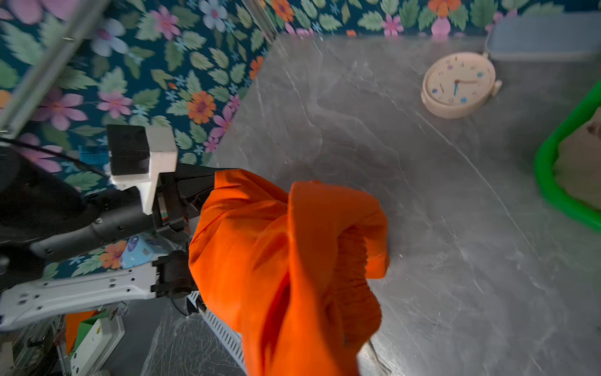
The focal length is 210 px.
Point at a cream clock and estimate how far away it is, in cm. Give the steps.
Position in the image: (460, 82)
Endpoints: (444, 57), (472, 111)
Apparent span = sqrt((472 - 444)**2 + (111 - 57)**2) = 61 px
Physical span ~ 13.1 cm
Depth = focal length * physical span / apparent span = 210 * 13.1 / 61 = 45.1 cm
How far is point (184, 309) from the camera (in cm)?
56.6
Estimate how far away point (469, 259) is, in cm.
35.9
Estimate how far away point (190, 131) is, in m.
0.720
